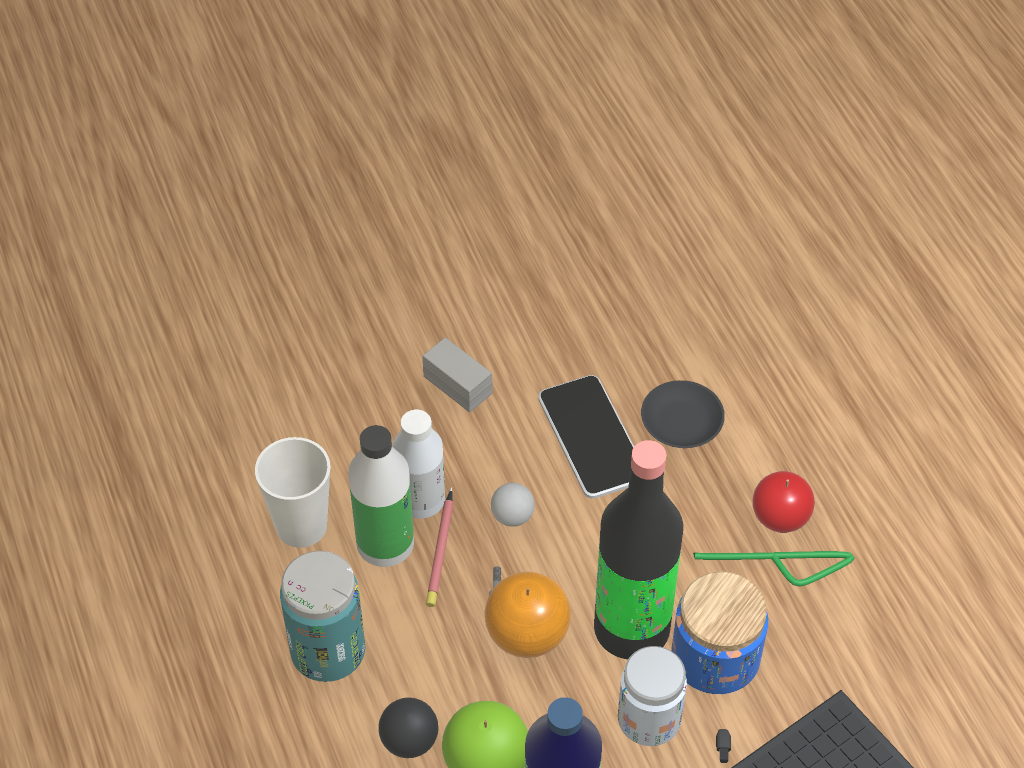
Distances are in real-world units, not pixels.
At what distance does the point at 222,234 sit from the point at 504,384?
38.7 cm

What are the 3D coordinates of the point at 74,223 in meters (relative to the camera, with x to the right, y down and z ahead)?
(-0.503, -0.184, 2.301)

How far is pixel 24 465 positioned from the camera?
6.894 ft

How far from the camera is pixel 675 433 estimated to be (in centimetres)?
212.1

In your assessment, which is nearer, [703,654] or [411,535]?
[703,654]

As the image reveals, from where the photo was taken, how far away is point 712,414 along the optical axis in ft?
6.994

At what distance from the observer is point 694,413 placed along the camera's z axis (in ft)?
7.011

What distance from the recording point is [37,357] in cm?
218.6

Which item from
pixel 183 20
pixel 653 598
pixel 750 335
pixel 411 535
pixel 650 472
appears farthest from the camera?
pixel 183 20

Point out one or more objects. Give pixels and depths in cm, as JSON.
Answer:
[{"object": "bottle", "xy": [638, 559], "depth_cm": 181.5}, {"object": "phone", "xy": [589, 434], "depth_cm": 211.5}]

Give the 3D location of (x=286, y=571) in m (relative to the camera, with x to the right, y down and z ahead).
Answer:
(-0.210, 0.175, 1.868)

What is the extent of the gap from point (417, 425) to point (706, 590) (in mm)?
324

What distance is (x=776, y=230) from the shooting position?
2.295m

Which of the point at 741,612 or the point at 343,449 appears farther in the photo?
the point at 343,449

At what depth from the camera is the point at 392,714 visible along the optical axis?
1.870 meters

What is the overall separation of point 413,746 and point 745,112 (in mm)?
934

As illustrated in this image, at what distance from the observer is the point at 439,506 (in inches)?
81.19

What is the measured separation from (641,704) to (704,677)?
0.094 metres
